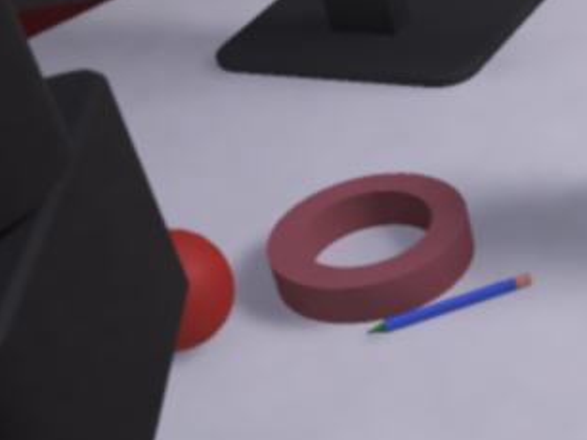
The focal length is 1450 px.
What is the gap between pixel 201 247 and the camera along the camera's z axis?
777mm

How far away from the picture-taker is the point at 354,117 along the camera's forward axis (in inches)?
38.63

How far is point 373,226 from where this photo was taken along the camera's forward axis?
858mm

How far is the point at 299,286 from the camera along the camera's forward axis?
0.78 metres
